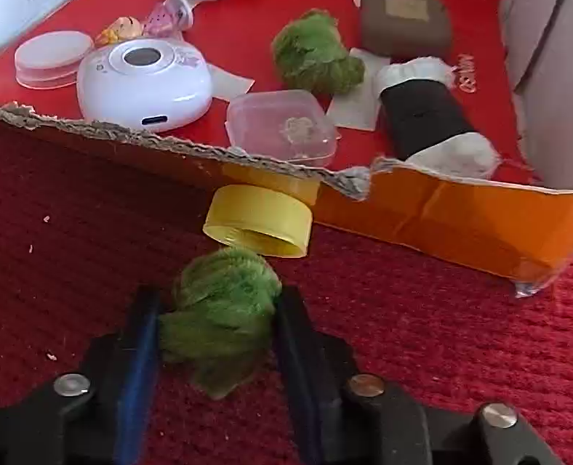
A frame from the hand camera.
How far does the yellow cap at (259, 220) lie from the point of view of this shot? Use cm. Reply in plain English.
The camera sees the yellow cap at (259, 220) at a depth of 11.4 centimetres.

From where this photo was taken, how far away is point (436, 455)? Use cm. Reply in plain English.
The camera is separated from point (436, 455) by 7.2 centimetres.

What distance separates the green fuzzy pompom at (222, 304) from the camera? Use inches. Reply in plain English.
The green fuzzy pompom at (222, 304) appears at a camera distance of 4.1 inches.

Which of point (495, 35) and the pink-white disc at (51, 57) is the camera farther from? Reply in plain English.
Comparing how far point (495, 35) and the pink-white disc at (51, 57) are from the camera, the farther is point (495, 35).

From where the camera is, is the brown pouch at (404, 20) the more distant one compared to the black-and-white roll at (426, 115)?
Yes

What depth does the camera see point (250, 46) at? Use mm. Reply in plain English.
Looking through the camera, point (250, 46) is about 188 millimetres away.

